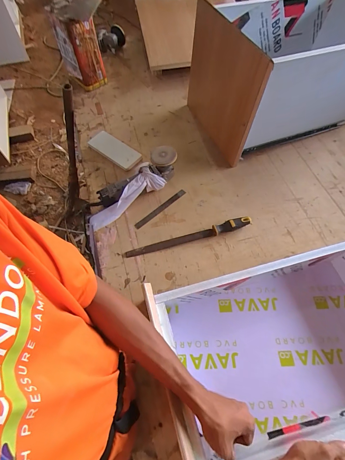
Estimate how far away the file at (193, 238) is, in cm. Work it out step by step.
Edge pixels: (127, 258), (251, 219)
Real size ≈ 36.7 cm
Size in pixels = √((251 − 127)² + (258 − 219)²) = 130 px
Focal length ≈ 240 px
Depth = focal length × real size ÷ size in pixels = 240 × 36.7 ÷ 130 = 67.8 cm
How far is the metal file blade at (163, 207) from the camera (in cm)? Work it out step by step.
Edge pixels: (135, 227), (184, 190)
Real size ≈ 19.0 cm
Size in pixels = √((184 − 135)² + (227 − 190)²) = 61 px
Depth = focal length × real size ÷ size in pixels = 240 × 19.0 ÷ 61 = 74.8 cm
